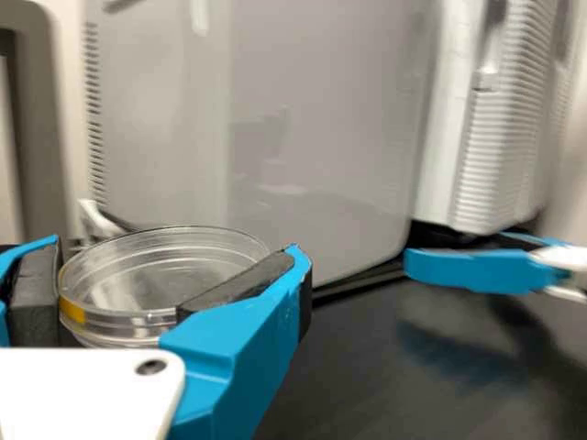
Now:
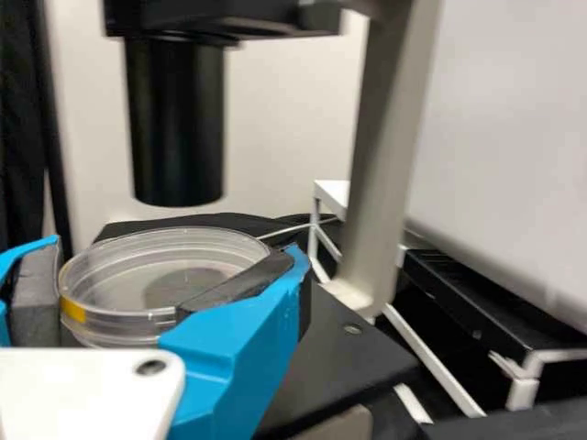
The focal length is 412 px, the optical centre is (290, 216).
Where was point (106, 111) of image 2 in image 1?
out of view
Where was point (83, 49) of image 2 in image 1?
out of view
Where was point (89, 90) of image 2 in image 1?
out of view
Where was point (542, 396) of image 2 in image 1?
hidden
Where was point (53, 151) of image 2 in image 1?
out of view
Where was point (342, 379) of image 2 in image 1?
out of view
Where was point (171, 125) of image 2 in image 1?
out of view
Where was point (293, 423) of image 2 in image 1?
out of view
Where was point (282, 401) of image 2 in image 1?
out of view
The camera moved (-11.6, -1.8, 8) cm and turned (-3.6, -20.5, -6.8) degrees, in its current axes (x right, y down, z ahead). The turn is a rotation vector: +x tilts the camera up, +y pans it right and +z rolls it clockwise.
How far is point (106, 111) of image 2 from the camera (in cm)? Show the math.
Same point in image 1: out of view, so can't triangulate
Depth by eye ≈ 84.0 cm
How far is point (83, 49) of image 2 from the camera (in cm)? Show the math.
Same point in image 1: out of view, so can't triangulate
Depth by eye ≈ 79.7 cm
